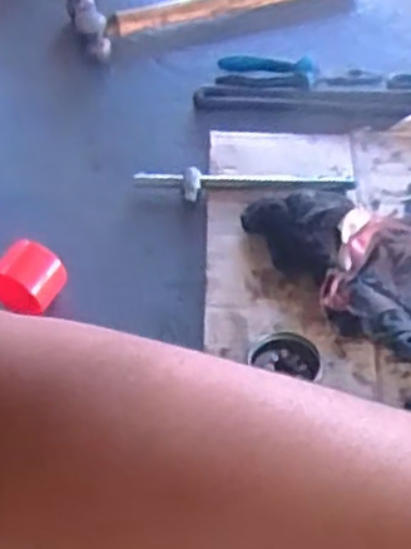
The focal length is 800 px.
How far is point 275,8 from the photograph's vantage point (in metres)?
1.133

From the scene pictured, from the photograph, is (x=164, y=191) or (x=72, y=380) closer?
(x=72, y=380)

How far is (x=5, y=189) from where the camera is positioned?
3.026 feet

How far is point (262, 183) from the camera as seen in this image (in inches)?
36.10

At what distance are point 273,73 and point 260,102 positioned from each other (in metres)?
0.051

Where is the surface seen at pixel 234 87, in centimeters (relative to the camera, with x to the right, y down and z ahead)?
(3.6, -23.0, 101.8)

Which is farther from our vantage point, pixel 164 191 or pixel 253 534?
pixel 164 191

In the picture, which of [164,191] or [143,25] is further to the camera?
[143,25]

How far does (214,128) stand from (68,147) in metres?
0.176

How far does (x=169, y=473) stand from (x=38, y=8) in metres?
1.004

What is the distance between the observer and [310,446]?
0.215 m

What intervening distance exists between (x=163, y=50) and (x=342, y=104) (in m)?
0.258

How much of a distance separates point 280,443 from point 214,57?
91.7 cm

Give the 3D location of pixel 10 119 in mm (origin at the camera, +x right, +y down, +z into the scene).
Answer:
(-240, -189, 1000)

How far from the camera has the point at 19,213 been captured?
35.62 inches

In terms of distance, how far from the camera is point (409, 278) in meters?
0.813

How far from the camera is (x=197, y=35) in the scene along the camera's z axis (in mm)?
1113

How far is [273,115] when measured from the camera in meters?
0.997

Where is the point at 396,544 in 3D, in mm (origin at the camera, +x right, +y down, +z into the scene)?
(47, 66, 192)

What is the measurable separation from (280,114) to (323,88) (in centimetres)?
6.6

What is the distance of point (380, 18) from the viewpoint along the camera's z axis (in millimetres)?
1112

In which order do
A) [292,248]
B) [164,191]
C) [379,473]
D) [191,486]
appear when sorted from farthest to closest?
[164,191] → [292,248] → [191,486] → [379,473]

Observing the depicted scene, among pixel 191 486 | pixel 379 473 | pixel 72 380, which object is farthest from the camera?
pixel 72 380
